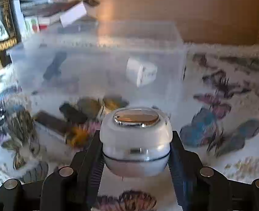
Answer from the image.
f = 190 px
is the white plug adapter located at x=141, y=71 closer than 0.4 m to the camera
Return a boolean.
true
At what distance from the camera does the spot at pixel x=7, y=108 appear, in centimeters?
24.3 cm
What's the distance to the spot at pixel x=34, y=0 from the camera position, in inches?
14.5 in
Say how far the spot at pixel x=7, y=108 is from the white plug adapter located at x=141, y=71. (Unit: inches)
8.1 in
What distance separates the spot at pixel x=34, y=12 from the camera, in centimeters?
36.5 cm
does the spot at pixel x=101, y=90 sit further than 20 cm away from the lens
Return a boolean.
true
